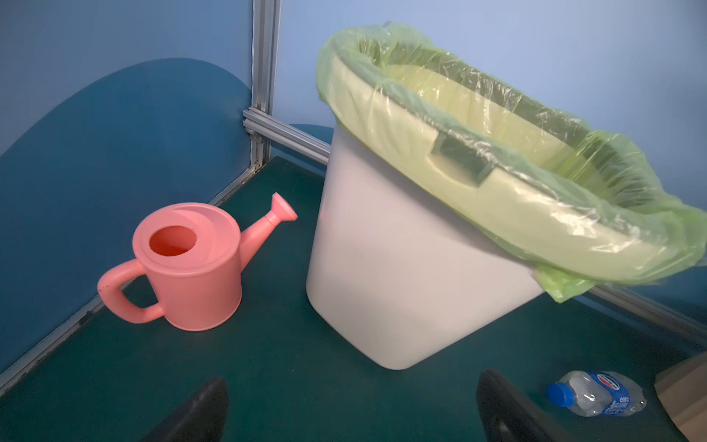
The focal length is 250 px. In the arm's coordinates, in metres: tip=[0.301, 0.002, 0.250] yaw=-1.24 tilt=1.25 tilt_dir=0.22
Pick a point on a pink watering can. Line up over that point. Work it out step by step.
Pink watering can: pixel (187, 268)
Where the gripper would land: below the image
Gap right in the image: about -0.118 m
Gap up in the image: about 0.120 m
Image right, in the arm's axes = (cos(yaw), sin(yaw)) = (cos(-1.24), sin(-1.24)) = (0.325, -0.946)
Image up, in the arm's axes = (-sin(yaw), cos(yaw)) = (0.946, 0.325)
Move = gap right * image right + gap up * image up = -0.118 * (0.325, -0.946) + 0.120 * (0.946, 0.325) = (0.075, 0.151) m
New position = tip + move = (0.301, 0.002) + (0.075, 0.151) = (0.376, 0.153) m
Distance to move = sqrt(0.075^2 + 0.151^2) = 0.169 m
Lined up before moving (within 0.02 m)? 0.169 >= 0.02, so no
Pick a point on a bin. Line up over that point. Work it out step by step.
Bin: pixel (382, 268)
Where the gripper would land: below the image
Gap right in the image: about 0.055 m
Gap up in the image: about 0.113 m
Image right, in the arm's axes = (cos(yaw), sin(yaw)) = (cos(-1.24), sin(-1.24)) = (0.325, -0.946)
Image up, in the arm's axes = (-sin(yaw), cos(yaw)) = (0.946, 0.325)
Move = gap right * image right + gap up * image up = 0.055 * (0.325, -0.946) + 0.113 * (0.946, 0.325) = (0.125, -0.015) m
New position = tip + move = (0.301, 0.002) + (0.125, -0.015) = (0.426, -0.013) m
Distance to move = sqrt(0.125^2 + (-0.015)^2) = 0.126 m
Lined up before moving (within 0.02 m)? 0.126 >= 0.02, so no
